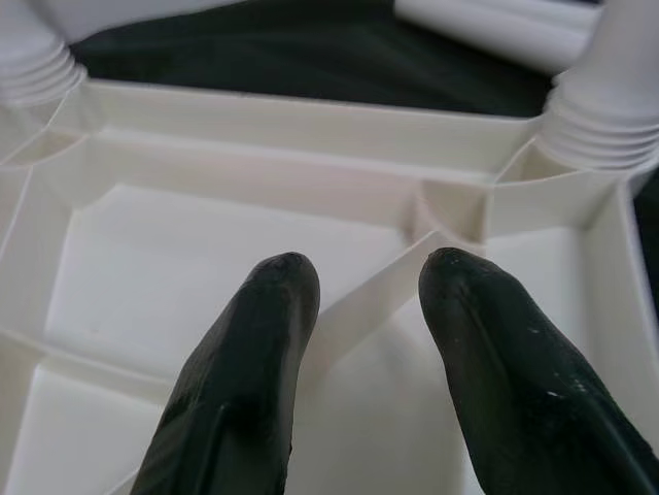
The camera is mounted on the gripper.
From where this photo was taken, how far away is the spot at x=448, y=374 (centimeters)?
It's about 8.3 centimeters away.
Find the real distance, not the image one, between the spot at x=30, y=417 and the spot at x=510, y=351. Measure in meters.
0.155 meters
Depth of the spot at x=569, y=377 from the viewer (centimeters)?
Roughly 5.9 centimeters.
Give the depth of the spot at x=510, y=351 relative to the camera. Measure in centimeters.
Maybe 6.2 centimeters.
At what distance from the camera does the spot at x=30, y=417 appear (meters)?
The spot at x=30, y=417 sits about 0.139 meters away.
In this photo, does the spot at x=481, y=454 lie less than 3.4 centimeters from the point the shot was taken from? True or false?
False
